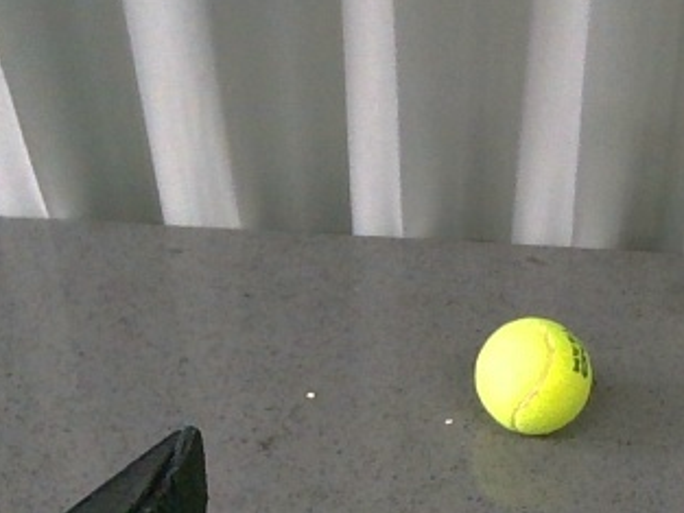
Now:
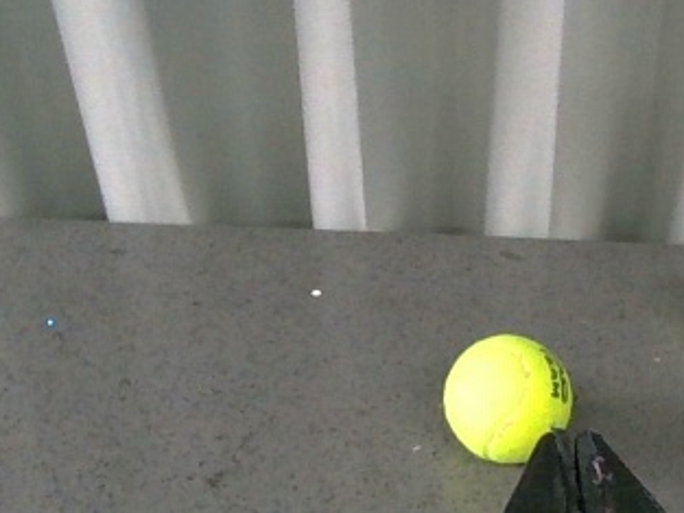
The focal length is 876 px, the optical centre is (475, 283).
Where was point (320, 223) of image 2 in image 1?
[359, 230]
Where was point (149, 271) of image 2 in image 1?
[204, 267]
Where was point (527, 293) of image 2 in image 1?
[551, 293]
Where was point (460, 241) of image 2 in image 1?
[489, 247]
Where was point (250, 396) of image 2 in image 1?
[297, 374]
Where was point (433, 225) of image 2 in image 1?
[464, 234]
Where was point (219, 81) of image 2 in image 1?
[272, 97]
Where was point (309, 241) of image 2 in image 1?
[350, 244]
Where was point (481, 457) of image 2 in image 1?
[508, 428]
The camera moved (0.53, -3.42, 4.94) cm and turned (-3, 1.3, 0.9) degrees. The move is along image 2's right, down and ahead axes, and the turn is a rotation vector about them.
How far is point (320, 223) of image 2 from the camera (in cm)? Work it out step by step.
Match in image 1: (359, 230)
Lens distortion: small
Corrected for the turn = (359, 230) rotated by (3, -1.3, -0.9) degrees = (337, 186)
Shift in y = 186 − 223 = -37 px
Pixels from centre = 186 − 283 = -97 px
Depth = (focal length × move down − pixels from centre × move ahead) ÷ shift = (876 × (-3.42) − (-97) × 4.94) ÷ (-37) = (-2995.92 − (-479.18)) ÷ (-37) = -2516.74 ÷ (-37) = 68.0 cm
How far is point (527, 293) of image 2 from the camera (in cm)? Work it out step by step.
Match in image 1: (551, 293)
Lens distortion: small
Corrected for the turn = (551, 293) rotated by (3, -1.3, -0.9) degrees = (531, 246)
Shift in y = 246 − 293 = -47 px
Pixels from centre = 246 − 283 = -37 px
Depth = (focal length × move down − pixels from centre × move ahead) ÷ shift = (876 × (-3.42) − (-37) × 4.94) ÷ (-47) = (-2995.92 − (-182.78)) ÷ (-47) = -2813.14 ÷ (-47) = 59.9 cm
